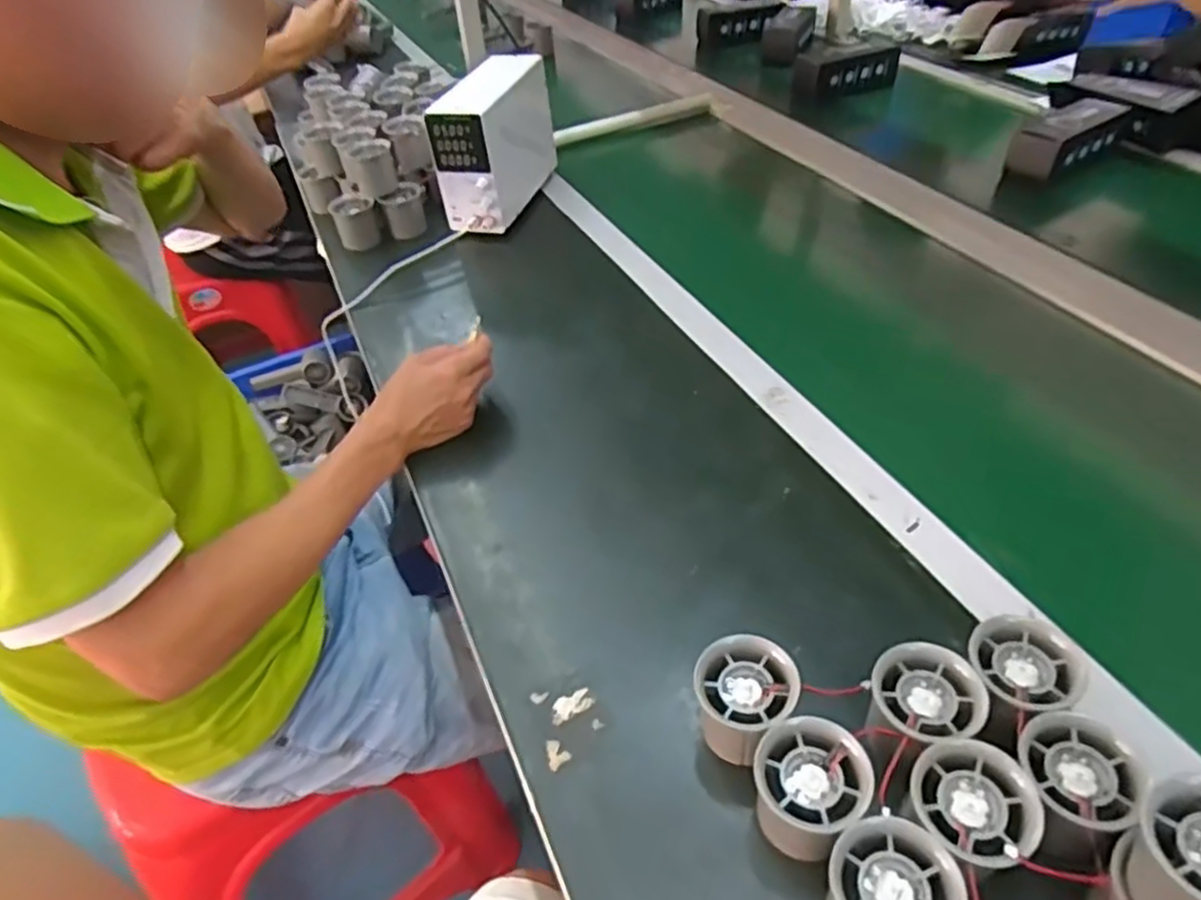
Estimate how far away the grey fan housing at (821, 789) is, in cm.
38.9
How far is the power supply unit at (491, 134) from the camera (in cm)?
93.7
